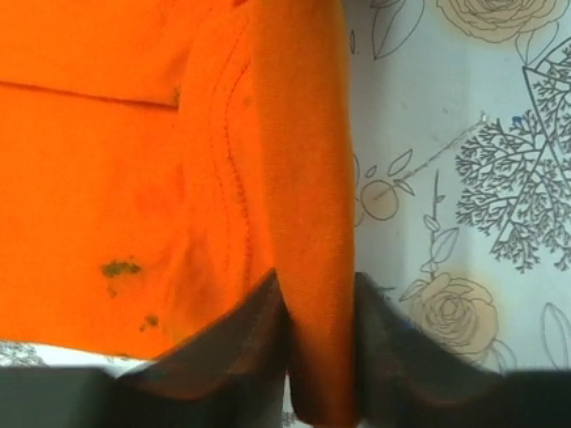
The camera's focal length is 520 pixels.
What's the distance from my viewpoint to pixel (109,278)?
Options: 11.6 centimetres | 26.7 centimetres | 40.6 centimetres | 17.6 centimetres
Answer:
17.6 centimetres
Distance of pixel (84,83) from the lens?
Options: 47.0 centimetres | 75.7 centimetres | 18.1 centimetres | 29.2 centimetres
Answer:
18.1 centimetres
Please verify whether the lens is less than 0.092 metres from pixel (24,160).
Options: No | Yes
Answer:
No
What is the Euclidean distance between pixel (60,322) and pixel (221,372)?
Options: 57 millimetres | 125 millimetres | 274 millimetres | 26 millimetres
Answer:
125 millimetres
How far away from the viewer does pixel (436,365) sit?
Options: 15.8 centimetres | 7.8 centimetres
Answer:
7.8 centimetres
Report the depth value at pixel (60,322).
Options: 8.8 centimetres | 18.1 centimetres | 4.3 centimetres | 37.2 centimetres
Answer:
18.1 centimetres
